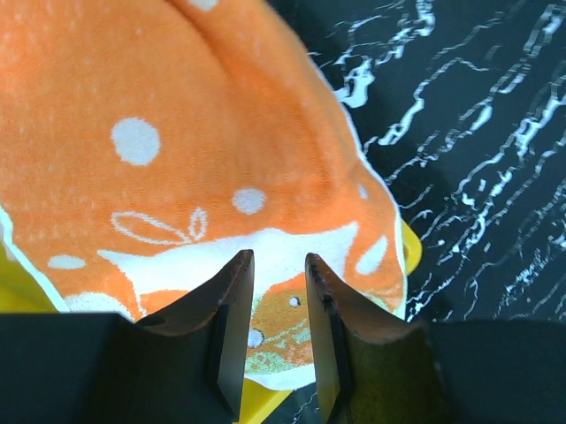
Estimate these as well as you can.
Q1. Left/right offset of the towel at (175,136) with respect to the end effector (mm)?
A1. 57 millimetres left.

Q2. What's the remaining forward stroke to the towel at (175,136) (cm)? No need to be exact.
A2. 7 centimetres.

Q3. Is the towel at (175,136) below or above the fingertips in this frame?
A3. Above.

